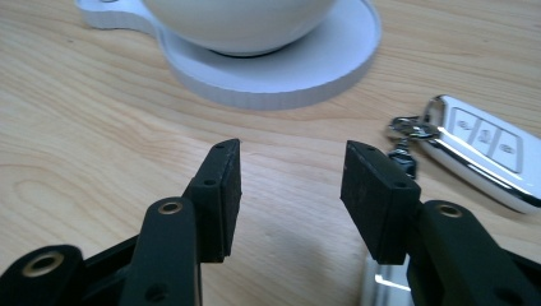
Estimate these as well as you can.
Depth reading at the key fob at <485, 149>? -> Close to 13.6 centimetres.
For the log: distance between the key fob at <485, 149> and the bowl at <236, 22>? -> Around 13.9 centimetres.
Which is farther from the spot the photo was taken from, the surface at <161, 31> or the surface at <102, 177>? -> My answer is the surface at <161, 31>.
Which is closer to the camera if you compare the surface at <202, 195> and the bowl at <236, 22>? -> I'd say the surface at <202, 195>.
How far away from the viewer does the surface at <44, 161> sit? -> 16.0 centimetres from the camera.
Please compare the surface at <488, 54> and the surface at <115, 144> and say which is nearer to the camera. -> The surface at <115, 144> is nearer the lens.
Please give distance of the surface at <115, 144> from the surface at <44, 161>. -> Estimated: 4.0 centimetres.
